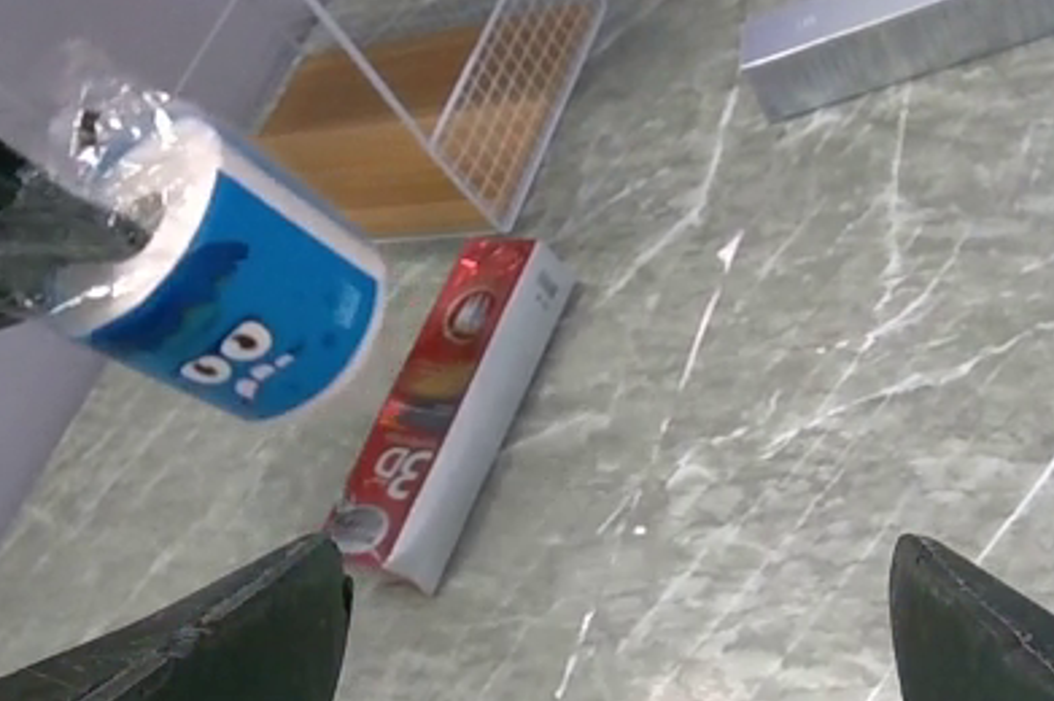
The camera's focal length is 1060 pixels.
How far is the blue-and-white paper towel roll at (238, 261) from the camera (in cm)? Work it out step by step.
Physical size ~ 10.7 cm
Opposite edges: (176, 386), (282, 174)
Apparent size = sqrt((282 - 176)**2 + (386 - 174)**2) = 237 px
Depth = focal length * physical size / apparent size = 1060 * 10.7 / 237 = 47.9 cm
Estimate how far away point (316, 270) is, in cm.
48.8
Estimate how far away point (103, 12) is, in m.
0.806
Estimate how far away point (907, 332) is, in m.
0.490
